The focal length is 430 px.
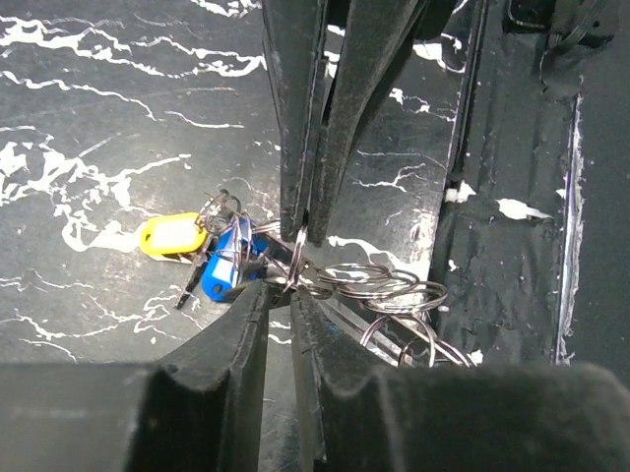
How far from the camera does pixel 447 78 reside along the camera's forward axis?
0.939 feet

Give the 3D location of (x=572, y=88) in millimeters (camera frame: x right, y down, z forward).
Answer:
(165, -94, 284)

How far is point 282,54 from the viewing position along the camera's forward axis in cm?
10.2

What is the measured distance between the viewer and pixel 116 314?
232 millimetres

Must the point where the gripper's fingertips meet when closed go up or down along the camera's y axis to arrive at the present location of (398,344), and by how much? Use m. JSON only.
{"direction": "down", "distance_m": 0.038}

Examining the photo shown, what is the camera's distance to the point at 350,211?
254 mm

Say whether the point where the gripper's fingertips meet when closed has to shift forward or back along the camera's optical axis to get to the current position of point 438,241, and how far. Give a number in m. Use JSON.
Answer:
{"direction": "forward", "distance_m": 0.105}

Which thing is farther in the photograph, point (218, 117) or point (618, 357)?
point (218, 117)

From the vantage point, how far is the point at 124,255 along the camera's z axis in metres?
0.24

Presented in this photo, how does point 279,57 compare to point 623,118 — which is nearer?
point 279,57

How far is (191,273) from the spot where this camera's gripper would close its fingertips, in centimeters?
10.8

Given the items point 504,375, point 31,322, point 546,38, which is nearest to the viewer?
point 504,375

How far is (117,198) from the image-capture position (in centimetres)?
25.4

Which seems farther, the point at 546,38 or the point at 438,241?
the point at 546,38

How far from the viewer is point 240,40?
294 millimetres

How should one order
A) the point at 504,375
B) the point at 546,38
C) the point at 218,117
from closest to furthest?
the point at 504,375, the point at 218,117, the point at 546,38

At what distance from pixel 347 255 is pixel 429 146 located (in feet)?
0.29

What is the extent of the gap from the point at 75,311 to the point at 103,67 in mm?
170

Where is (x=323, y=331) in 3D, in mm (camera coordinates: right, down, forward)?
(2, 22, 97)

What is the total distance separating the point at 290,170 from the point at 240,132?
0.17 metres

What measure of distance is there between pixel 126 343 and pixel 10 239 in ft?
0.33

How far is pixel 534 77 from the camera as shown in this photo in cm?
28.9

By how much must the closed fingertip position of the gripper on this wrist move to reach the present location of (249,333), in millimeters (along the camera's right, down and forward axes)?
(-2, 3, -54)

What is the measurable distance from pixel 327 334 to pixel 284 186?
0.04m

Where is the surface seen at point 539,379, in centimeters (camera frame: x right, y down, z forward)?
(1.7, 1.1, 3.4)

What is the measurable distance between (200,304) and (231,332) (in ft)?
0.49

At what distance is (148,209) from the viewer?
0.25m
